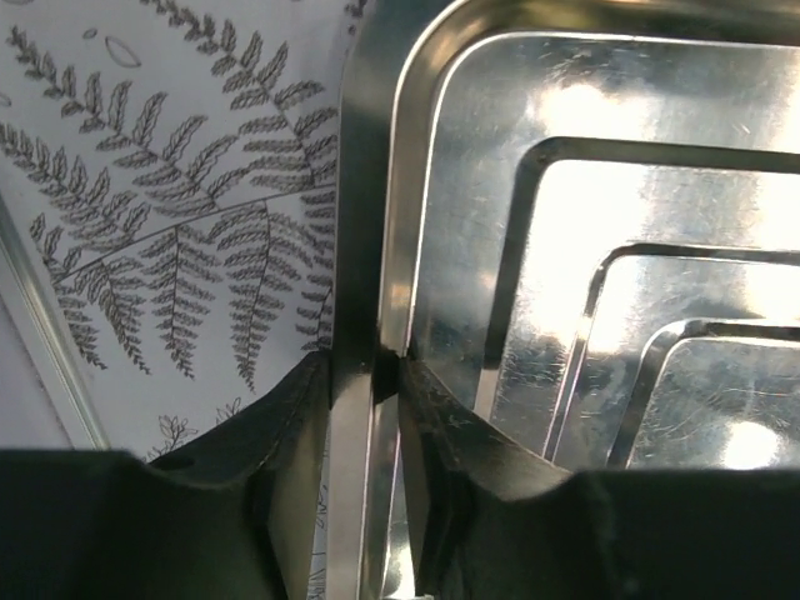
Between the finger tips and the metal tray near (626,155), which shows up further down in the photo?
the finger tips

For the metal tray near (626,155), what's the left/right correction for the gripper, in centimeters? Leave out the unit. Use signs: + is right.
+5.9

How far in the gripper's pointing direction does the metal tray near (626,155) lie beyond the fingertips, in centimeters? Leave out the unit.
2.2

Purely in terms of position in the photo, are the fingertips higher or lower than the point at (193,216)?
lower

